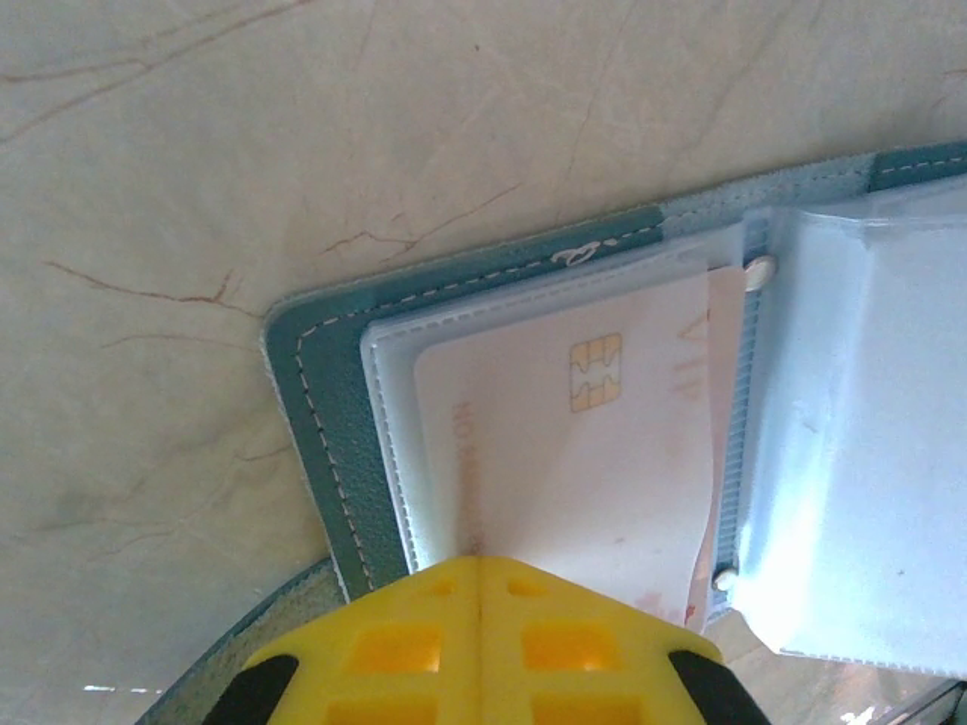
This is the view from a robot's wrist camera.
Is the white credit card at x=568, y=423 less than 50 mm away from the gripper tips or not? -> Yes
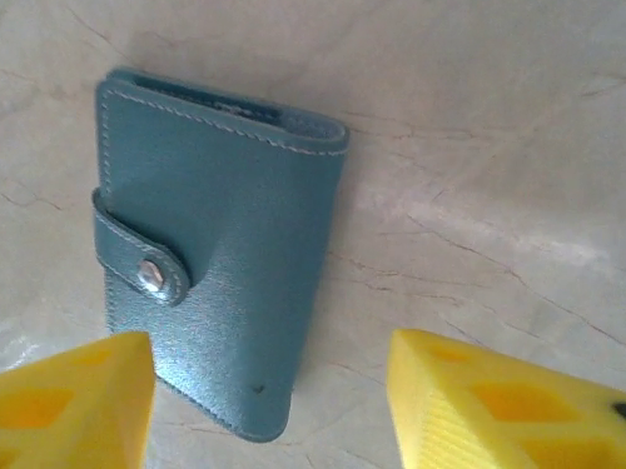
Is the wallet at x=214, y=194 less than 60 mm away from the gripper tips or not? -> Yes
